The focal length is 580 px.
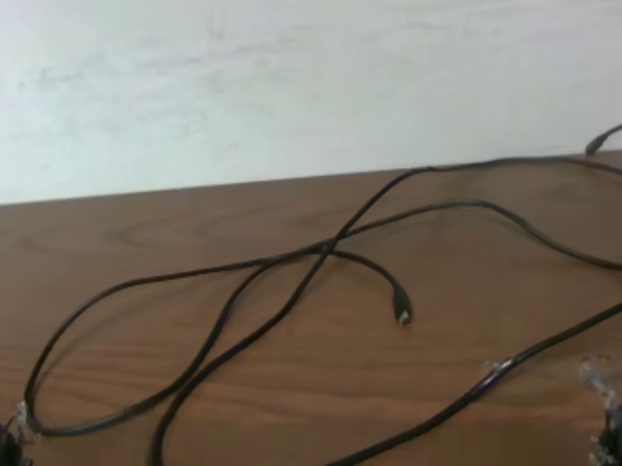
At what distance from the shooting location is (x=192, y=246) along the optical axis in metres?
0.54

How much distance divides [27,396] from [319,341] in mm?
201

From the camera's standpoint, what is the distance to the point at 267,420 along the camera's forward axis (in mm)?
334

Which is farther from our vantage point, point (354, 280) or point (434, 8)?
point (434, 8)

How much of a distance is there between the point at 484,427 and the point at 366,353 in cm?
9.1

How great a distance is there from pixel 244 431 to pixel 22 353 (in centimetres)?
21.0

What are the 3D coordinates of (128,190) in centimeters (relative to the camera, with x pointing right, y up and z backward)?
(-21.6, 4.9, -68.0)

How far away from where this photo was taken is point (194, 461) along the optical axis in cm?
31.5

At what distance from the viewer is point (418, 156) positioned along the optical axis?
606 mm

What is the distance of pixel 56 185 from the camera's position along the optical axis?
69.1cm

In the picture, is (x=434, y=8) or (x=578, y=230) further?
(x=434, y=8)

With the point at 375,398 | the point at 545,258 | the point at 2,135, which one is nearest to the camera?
the point at 375,398

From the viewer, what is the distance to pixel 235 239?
539 millimetres

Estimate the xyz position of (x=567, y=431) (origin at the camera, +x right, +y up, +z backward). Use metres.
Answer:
(0.131, -0.101, -0.296)

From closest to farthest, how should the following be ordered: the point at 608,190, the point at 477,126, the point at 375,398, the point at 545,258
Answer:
the point at 375,398
the point at 545,258
the point at 608,190
the point at 477,126

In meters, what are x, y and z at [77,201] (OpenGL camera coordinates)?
(-0.278, 0.037, -0.685)

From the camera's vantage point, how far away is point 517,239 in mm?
466

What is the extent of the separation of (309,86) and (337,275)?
0.22 metres

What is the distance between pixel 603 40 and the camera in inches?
20.86

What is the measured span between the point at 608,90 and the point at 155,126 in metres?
0.45

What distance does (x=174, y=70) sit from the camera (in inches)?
23.71

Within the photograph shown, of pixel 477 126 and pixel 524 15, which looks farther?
pixel 477 126

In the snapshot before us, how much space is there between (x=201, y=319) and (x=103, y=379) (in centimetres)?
8.2
